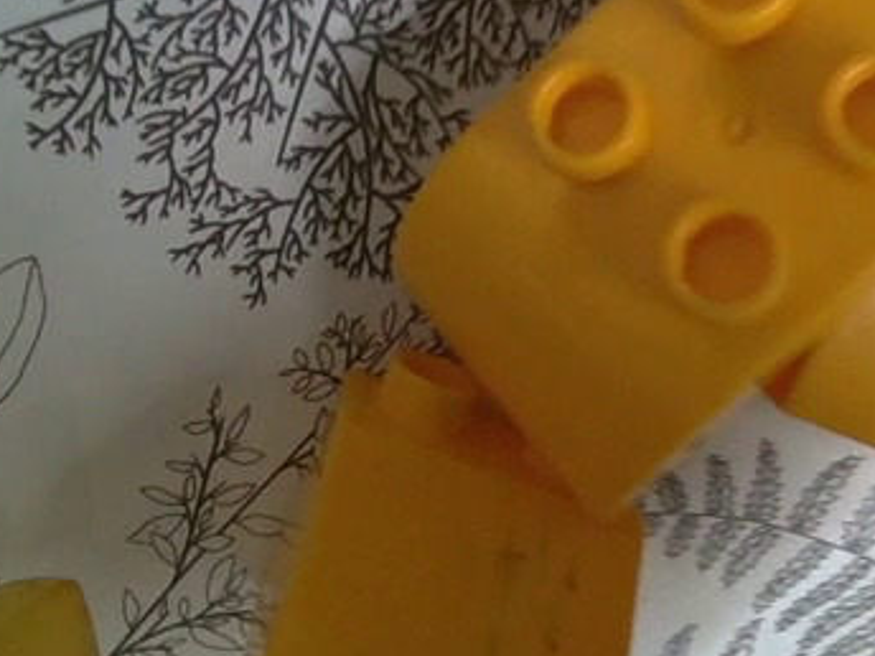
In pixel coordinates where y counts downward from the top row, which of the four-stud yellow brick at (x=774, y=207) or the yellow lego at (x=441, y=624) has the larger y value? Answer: the yellow lego
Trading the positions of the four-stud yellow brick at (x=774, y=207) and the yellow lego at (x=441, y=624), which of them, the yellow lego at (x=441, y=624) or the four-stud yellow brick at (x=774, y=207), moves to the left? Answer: the four-stud yellow brick
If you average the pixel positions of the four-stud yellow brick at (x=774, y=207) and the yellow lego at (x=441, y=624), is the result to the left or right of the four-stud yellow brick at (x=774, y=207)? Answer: left
